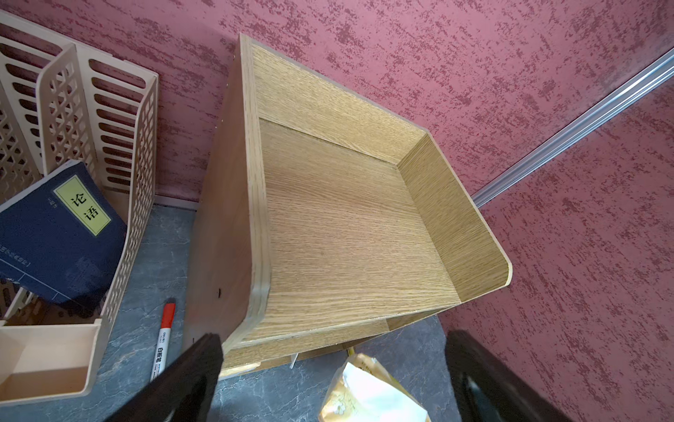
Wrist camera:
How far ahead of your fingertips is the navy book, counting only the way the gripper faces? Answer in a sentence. The gripper's remaining advance to be level with the navy book is 0.202 m.
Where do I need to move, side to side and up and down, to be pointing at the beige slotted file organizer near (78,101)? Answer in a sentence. The planar move that aligns the end effector with the beige slotted file organizer near (78,101) is 0.343 m left and 0.066 m up.
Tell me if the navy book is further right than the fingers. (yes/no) No.
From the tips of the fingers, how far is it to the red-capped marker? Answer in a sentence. The distance from the fingertips to the red-capped marker is 0.435 m.
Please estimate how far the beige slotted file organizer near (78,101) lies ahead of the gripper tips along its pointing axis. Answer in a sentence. The beige slotted file organizer near (78,101) lies ahead of the gripper tips, along the gripper axis, by 0.281 m.
